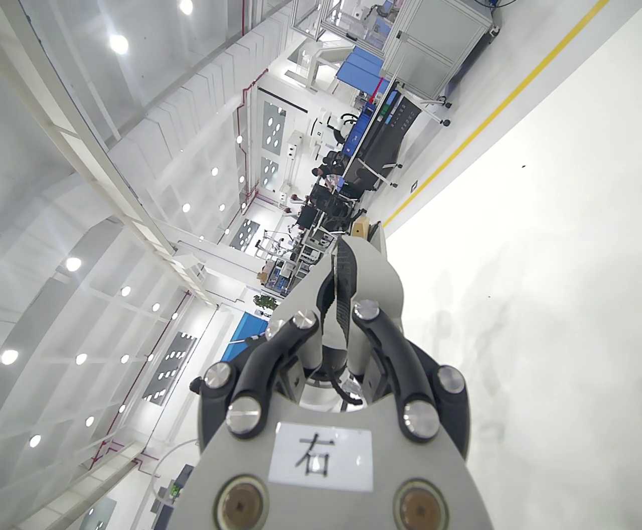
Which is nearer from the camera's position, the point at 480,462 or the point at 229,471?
the point at 229,471

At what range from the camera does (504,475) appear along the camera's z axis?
0.621 ft

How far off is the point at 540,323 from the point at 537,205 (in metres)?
0.145

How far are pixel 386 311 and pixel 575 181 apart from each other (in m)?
0.299

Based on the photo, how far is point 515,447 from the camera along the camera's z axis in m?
0.191

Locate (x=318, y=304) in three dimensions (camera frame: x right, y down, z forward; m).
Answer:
(0.001, 0.027, 0.119)

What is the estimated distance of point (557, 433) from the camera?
0.542 ft

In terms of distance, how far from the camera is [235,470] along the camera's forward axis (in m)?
0.060

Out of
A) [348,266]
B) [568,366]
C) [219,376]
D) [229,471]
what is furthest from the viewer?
[568,366]

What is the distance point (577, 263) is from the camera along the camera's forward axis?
0.678 feet

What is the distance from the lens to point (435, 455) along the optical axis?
6.2 centimetres

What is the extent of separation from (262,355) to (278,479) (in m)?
0.038

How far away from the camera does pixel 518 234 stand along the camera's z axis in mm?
284

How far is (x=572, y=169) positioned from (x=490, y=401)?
0.272 meters

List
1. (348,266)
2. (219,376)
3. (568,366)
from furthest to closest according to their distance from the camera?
(568,366), (348,266), (219,376)

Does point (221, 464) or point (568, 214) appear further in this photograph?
point (568, 214)

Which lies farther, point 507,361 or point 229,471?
point 507,361

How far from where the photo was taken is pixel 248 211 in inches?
312.80

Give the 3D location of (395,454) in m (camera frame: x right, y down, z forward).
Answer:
(0.022, 0.057, 0.062)

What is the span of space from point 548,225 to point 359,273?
272 millimetres

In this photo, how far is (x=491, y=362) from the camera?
0.255m

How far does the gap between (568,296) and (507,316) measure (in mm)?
64

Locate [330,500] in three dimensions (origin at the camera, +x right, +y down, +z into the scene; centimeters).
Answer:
(0.4, 6.2, 5.4)
